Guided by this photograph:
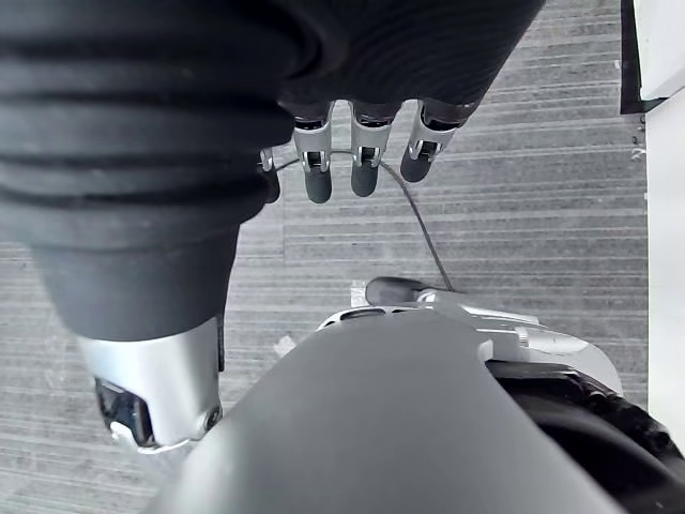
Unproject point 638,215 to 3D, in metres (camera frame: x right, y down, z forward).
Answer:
(0.513, -0.087, 0.539)

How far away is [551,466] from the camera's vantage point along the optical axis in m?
0.054

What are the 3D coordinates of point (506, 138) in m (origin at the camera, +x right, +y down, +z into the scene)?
(0.311, -0.232, 0.581)

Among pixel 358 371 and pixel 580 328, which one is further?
pixel 580 328

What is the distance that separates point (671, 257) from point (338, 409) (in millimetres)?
682

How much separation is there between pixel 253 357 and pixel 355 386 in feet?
2.050

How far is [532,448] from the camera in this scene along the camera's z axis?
0.058 metres

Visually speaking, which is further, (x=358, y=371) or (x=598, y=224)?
(x=598, y=224)

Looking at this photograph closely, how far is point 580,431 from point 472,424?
21 mm

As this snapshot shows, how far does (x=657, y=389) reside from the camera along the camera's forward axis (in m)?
0.505

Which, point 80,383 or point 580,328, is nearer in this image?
point 580,328

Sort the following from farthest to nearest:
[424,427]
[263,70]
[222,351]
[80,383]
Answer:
[80,383] > [222,351] > [424,427] > [263,70]

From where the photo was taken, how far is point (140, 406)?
0.070 metres

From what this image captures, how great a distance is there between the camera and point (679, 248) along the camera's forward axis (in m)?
0.482

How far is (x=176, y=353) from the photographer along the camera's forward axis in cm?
6.1

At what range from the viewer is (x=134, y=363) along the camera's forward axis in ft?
0.206

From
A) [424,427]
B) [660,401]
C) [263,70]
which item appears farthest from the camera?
[660,401]

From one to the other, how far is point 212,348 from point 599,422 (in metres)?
0.082

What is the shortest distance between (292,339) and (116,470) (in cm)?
50.0

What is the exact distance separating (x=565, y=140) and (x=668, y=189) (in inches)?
6.64

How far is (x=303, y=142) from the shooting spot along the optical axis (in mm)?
127

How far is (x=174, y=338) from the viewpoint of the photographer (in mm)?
57

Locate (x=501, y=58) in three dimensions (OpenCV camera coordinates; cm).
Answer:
(3.9, -4.9, 7.6)
